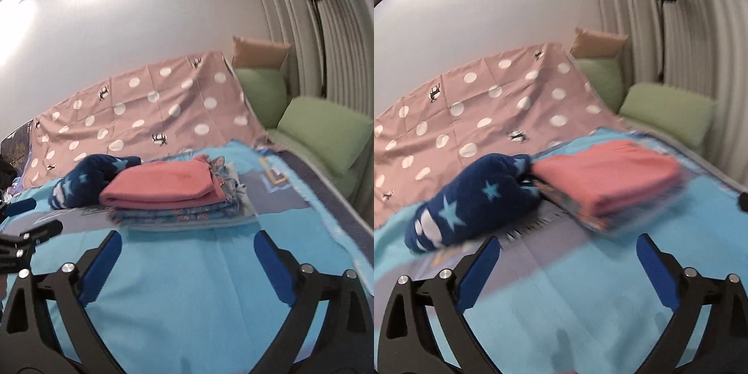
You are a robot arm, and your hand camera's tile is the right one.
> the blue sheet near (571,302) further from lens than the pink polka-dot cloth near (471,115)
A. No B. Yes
A
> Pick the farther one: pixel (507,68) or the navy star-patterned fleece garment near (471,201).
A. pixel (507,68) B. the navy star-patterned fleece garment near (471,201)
A
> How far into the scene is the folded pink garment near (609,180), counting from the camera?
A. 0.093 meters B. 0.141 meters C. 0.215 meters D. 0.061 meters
C
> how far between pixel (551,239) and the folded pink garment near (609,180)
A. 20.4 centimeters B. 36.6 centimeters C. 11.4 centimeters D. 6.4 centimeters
C
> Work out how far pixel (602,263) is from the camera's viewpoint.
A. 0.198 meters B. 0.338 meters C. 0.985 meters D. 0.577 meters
A
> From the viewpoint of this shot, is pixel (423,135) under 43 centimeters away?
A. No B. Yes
A
